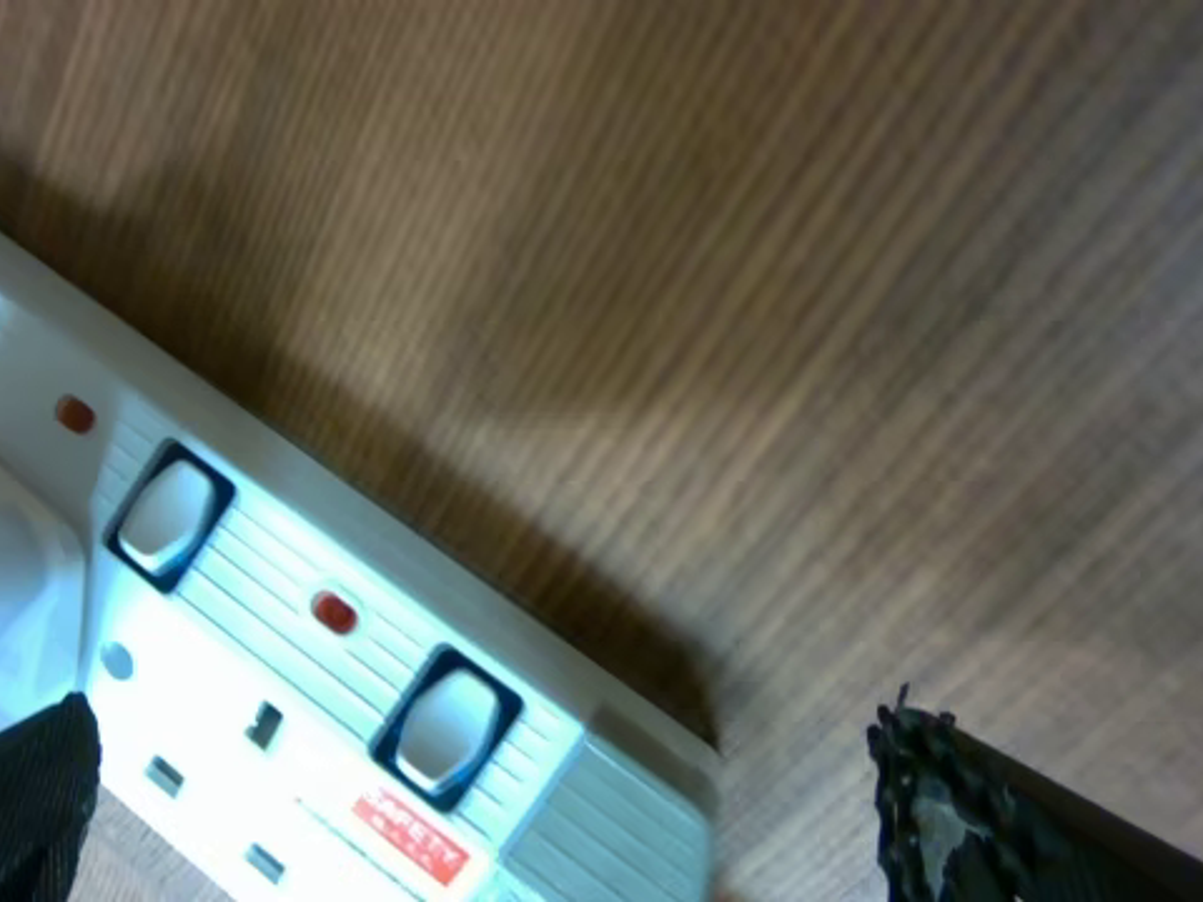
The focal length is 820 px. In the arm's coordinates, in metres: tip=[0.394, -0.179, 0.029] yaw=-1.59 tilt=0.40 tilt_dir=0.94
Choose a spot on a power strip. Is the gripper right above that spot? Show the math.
Power strip: pixel (266, 655)
Where the gripper would land: (551, 647)
Offset right in the image ≈ -0.042 m
Offset up in the image ≈ -0.003 m
Image right, in the arm's axes = (cos(yaw), sin(yaw)) = (cos(-1.59), sin(-1.59)) = (-0.019, -1.000)
Image up, in the arm's axes = (-sin(yaw), cos(yaw)) = (1.000, -0.019)
Move = offset right × image right + offset up × image up = -0.042 × (-0.019, -1.000) + (-0.003) × (1.000, -0.019) = (-0.002, 0.042) m
New position = tip + move = (0.394, -0.179) + (-0.002, 0.042) = (0.392, -0.137) m
Distance to move = √((-0.002)² + 0.042²) = 0.042 m
Lined up (within 0.02 m)? 0.042 ≥ 0.02, so no
